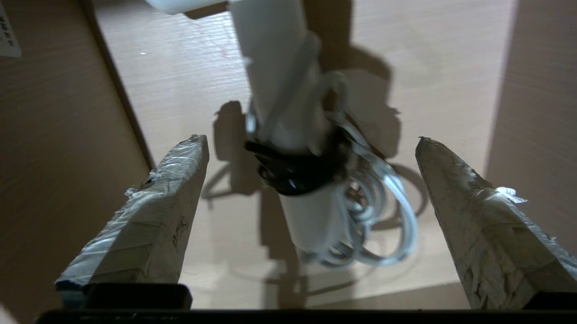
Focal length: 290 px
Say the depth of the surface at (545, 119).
16.3 cm

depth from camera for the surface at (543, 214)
17.8 cm

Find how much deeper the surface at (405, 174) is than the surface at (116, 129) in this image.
4.1 cm

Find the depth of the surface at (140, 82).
17.6 cm

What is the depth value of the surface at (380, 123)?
19.3 cm

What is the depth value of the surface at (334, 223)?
16.7 cm

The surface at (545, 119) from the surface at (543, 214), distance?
6.0 cm

